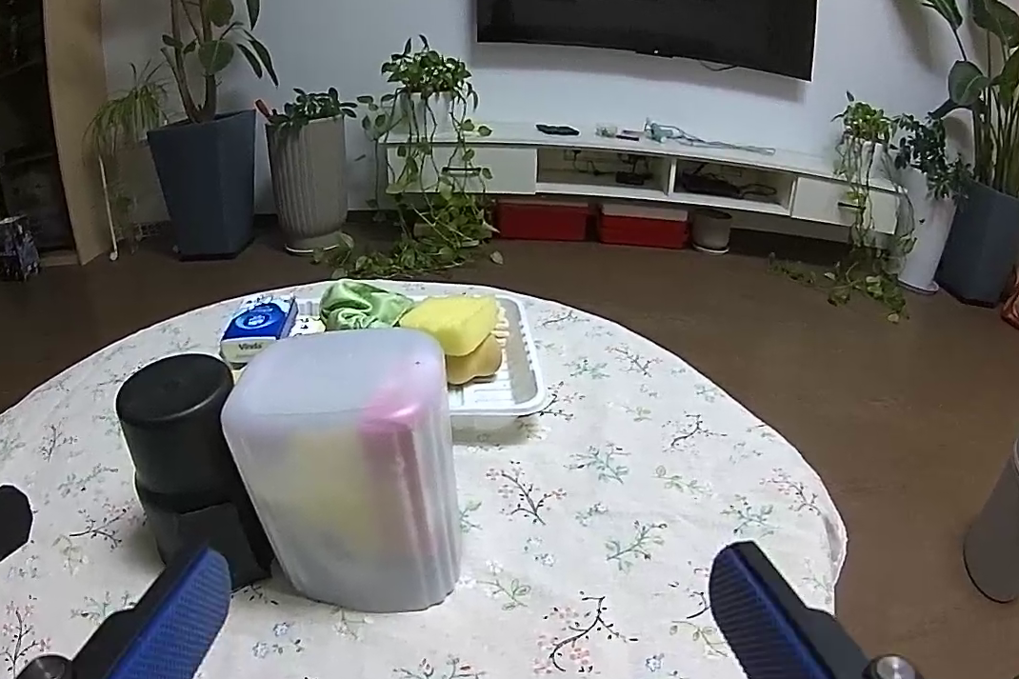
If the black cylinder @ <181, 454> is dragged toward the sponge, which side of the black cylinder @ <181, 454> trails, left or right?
Left.

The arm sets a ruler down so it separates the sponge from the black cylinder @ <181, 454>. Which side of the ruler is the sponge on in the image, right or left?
Right.

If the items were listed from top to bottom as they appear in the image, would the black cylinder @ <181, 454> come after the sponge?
Yes.

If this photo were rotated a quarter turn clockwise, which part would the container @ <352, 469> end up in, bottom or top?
Top.

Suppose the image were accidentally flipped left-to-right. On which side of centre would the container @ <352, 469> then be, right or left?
Right.

